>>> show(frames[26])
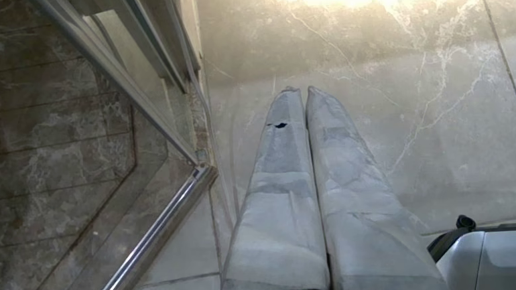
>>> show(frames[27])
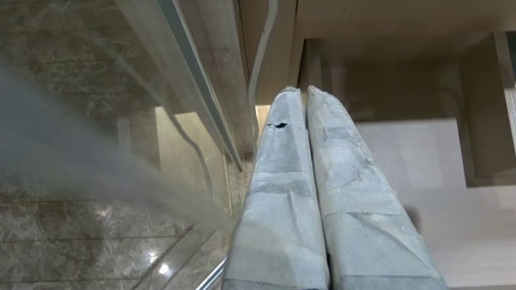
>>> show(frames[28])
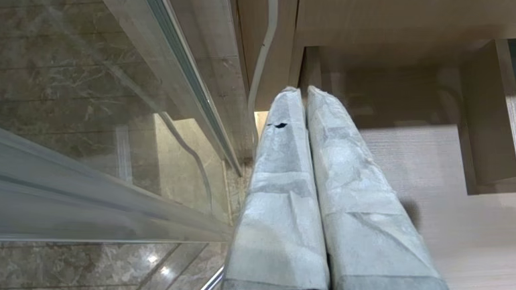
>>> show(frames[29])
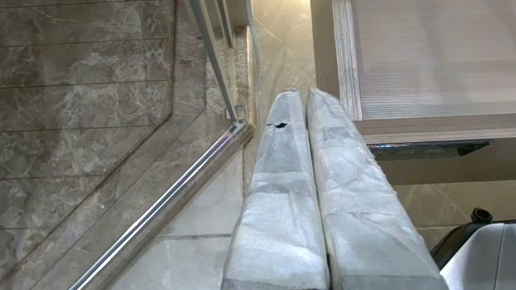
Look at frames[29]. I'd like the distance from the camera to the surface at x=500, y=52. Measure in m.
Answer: 0.400
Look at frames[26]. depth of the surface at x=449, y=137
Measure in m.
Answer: 0.592
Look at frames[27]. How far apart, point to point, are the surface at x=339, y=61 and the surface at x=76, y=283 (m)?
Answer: 0.516
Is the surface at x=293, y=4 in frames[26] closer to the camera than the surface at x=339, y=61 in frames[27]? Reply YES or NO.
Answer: NO
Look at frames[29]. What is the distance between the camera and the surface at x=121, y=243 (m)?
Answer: 0.523
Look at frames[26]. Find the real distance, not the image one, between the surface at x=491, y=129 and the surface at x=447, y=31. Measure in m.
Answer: 0.155
